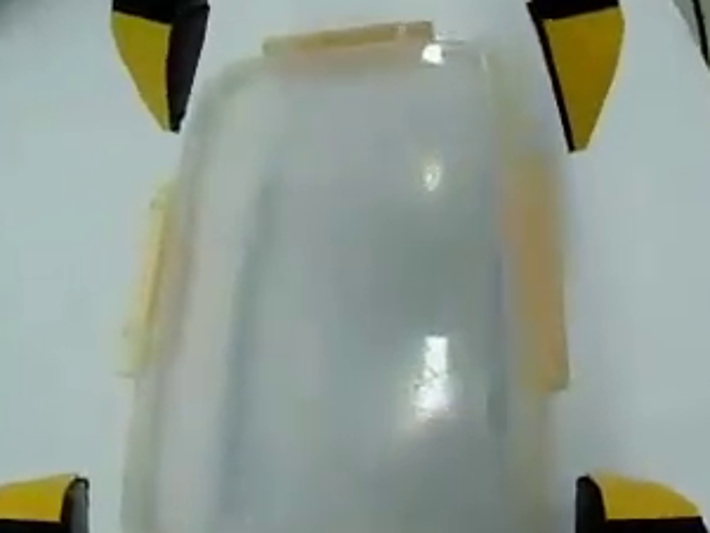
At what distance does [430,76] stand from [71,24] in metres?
0.316

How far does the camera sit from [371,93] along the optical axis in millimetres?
243

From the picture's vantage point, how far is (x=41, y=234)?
0.251 meters

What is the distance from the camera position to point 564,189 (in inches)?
8.01

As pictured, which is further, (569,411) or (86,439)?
(86,439)

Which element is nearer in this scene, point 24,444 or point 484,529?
point 484,529

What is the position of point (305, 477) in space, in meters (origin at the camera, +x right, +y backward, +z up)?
(-0.019, -0.178, -0.080)

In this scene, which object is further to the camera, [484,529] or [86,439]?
[86,439]

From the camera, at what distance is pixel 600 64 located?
10.9cm

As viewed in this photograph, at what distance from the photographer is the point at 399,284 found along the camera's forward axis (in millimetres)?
201

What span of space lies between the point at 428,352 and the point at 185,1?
0.148 meters

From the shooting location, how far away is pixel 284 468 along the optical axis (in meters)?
0.181

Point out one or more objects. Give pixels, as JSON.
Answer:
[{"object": "clear container", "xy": [347, 317]}]

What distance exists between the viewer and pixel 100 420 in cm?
20.1

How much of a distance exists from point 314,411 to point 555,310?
10.2cm

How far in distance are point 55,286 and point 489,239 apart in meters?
0.220

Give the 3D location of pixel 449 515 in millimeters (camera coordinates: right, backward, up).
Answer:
(34, -163, -90)

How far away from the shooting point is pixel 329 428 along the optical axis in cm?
18.4
